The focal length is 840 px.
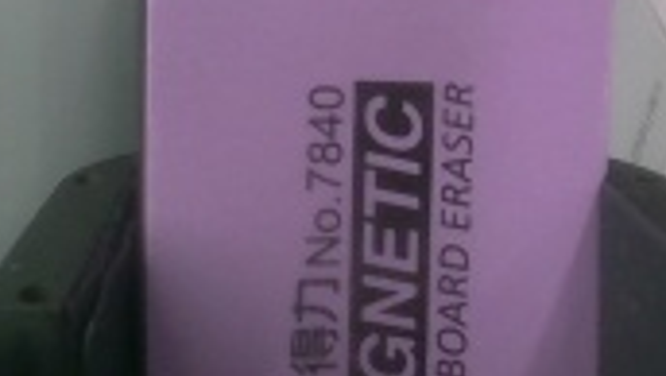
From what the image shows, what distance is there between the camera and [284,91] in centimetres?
7.8

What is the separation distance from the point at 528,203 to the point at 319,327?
2.4cm

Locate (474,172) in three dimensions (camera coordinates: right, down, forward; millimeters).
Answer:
(13, -2, 82)

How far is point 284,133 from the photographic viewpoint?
0.257ft

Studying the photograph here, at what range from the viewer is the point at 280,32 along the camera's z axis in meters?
0.08

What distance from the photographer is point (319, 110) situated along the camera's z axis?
79 millimetres

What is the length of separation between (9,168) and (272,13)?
0.174 feet

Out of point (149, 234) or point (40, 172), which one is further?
point (40, 172)

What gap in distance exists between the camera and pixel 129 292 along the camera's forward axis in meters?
0.08

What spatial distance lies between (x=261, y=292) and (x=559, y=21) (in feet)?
0.13

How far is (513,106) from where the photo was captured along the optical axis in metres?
0.08

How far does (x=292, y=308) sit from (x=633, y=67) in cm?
14.5

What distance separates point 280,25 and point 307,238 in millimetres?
20

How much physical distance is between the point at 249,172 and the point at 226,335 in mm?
15

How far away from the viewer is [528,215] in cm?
8.3

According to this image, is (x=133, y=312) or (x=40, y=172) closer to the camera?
(x=133, y=312)

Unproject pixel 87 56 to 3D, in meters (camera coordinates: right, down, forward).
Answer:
(-0.034, -0.018, 0.112)

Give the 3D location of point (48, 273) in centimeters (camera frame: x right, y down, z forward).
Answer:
(-2.4, 0.7, 7.0)

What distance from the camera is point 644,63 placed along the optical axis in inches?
7.94

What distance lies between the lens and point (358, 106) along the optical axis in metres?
0.08
